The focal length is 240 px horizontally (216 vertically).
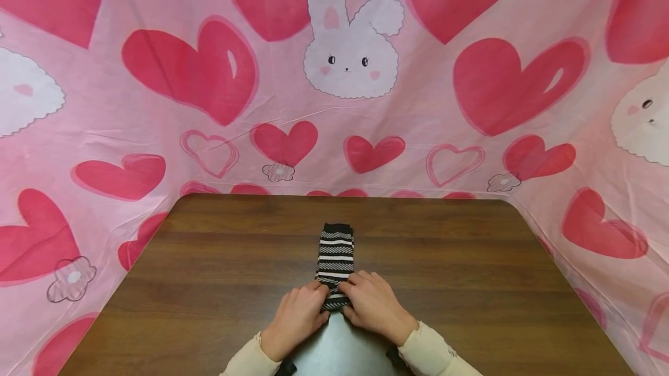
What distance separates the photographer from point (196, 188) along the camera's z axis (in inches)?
28.37

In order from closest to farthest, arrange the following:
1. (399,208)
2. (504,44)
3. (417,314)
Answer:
(504,44) < (417,314) < (399,208)

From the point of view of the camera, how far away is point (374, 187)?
0.70 metres

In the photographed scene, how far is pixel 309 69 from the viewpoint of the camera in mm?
458

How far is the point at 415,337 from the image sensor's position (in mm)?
370

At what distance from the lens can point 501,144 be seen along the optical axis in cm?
59.0

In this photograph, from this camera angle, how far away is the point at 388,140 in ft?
1.91

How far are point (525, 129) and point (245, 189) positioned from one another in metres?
0.74

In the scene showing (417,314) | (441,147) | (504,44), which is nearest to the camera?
(504,44)

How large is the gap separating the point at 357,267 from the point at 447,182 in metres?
0.37

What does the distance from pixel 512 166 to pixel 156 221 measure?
95.3 centimetres

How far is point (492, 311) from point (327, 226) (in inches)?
16.01

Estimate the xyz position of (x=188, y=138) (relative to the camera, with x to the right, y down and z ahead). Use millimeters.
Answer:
(-365, -134, 601)

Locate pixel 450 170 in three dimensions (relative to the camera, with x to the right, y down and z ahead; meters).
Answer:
(0.313, -0.051, 0.656)

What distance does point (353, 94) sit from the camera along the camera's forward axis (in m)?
0.49

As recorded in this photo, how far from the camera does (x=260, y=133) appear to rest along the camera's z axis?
1.847 feet

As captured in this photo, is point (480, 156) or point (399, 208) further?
point (399, 208)

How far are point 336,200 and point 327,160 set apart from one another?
16.7cm

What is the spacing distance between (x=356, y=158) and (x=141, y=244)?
23.41 inches

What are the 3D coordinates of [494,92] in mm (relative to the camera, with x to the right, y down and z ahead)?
(322, -212, 491)

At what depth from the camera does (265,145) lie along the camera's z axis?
1.944ft

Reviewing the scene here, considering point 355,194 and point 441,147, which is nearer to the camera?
point 441,147

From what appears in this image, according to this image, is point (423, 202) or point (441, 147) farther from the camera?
point (423, 202)
